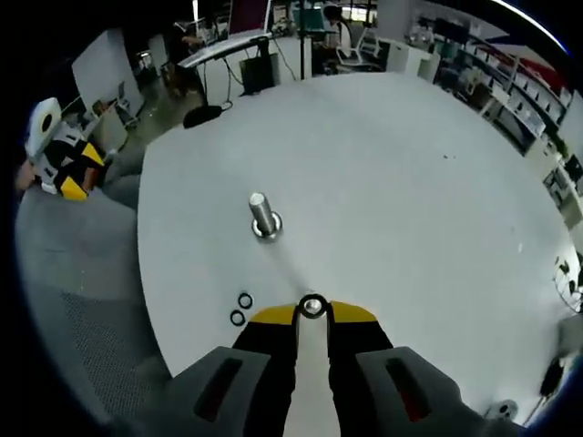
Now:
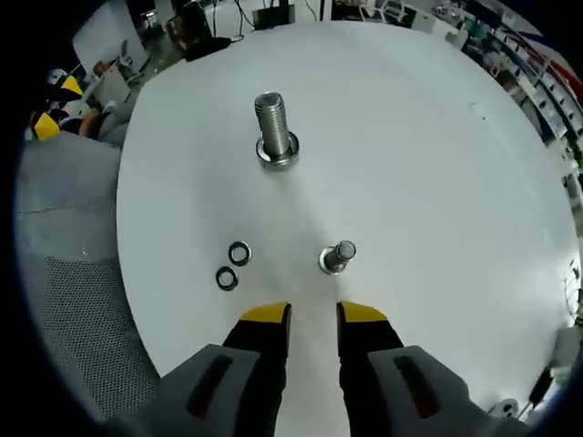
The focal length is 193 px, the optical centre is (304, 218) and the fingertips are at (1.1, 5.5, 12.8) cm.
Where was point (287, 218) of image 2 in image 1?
[277, 276]
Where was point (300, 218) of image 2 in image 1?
[289, 279]
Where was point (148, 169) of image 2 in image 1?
[164, 234]
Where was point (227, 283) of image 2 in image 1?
[239, 321]
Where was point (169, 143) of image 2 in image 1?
[180, 213]
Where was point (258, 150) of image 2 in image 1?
[253, 227]
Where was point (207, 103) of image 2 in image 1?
[207, 177]
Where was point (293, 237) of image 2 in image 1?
[282, 289]
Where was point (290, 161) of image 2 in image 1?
[277, 234]
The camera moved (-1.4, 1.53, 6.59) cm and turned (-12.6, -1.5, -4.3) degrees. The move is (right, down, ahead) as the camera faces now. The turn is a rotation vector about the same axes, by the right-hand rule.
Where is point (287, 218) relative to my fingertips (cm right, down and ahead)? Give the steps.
Match in image 1: (277, 276)
Lens distortion: too large to triangulate
Estimated depth ~ 14.9 cm
Right of the camera = (x - centre x) * depth / focal length = (287 - 304) * 14.9 / 193 = -1.3 cm
Down from the camera = (y - centre y) * depth / focal length = (218 - 218) * 14.9 / 193 = 0.0 cm
Offset = (right, down, depth) - fingertips = (-1.3, 0.0, 14.9) - (1.1, 5.5, 12.8) = (-2.4, -5.5, 2.1) cm
Between the fingers? no
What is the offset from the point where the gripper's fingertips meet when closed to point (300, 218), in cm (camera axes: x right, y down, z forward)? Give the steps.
Match in image 1: (289, 279)
Lens distortion: too large to triangulate
Estimated depth ~ 14.9 cm
Right of the camera = (x - centre x) * depth / focal length = (300 - 304) * 14.9 / 193 = -0.3 cm
Down from the camera = (y - centre y) * depth / focal length = (218 - 218) * 14.9 / 193 = 0.0 cm
Offset = (right, down, depth) - fingertips = (-0.3, 0.0, 14.9) - (1.1, 5.5, 12.8) = (-1.4, -5.5, 2.1) cm
Between the fingers? no
